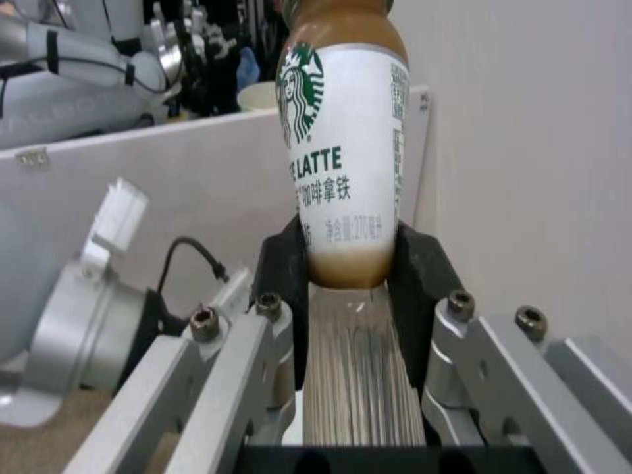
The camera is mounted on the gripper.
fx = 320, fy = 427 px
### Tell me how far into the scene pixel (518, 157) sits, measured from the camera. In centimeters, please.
64.7 centimeters

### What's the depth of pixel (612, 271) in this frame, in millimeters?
537 millimeters

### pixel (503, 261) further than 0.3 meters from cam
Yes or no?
yes

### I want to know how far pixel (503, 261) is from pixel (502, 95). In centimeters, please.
27.6 centimeters

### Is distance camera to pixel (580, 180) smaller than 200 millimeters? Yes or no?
no

